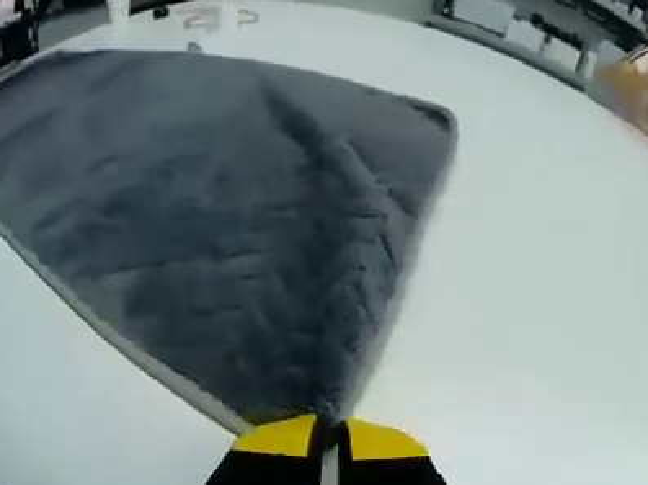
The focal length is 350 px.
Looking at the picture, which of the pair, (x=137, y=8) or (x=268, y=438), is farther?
(x=137, y=8)

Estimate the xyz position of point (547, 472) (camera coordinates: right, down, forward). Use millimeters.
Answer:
(102, 102, 105)

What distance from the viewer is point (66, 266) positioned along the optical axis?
0.157m

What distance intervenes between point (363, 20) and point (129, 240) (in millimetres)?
851

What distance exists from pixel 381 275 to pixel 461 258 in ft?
0.177

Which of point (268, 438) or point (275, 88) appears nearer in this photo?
point (268, 438)

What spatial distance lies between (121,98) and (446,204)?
33.2 cm

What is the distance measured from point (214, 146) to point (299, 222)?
10.5 cm

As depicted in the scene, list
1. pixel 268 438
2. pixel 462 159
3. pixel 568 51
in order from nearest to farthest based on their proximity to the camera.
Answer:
pixel 268 438 → pixel 462 159 → pixel 568 51

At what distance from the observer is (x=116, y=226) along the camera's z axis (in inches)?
7.19

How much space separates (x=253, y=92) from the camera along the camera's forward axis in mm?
313

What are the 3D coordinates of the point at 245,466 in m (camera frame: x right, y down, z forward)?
(-0.019, 0.055, 0.071)

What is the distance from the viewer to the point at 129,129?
0.253 m

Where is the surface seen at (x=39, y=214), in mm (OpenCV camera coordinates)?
(-196, -22, 180)

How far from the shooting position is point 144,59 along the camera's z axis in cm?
38.8

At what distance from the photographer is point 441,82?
1.424ft

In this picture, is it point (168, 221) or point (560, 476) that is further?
point (168, 221)

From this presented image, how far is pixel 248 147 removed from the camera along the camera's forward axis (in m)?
0.249

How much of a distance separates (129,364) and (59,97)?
15.49 inches

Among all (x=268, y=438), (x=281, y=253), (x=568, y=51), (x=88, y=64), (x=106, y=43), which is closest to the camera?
(x=268, y=438)

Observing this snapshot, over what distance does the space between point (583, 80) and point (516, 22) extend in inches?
22.33

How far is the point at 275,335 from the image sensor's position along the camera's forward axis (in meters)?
0.146

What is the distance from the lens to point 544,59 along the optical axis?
1.611m
